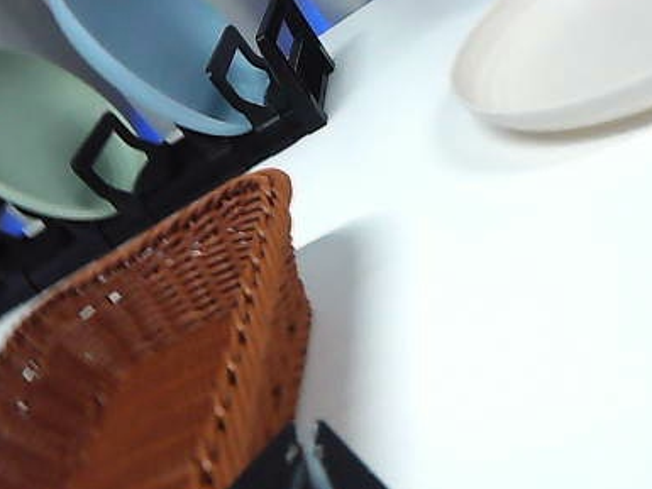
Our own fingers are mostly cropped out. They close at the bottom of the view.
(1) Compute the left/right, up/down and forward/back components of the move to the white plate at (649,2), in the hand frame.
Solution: 17.5 cm right, 7.0 cm up, 31.6 cm forward.
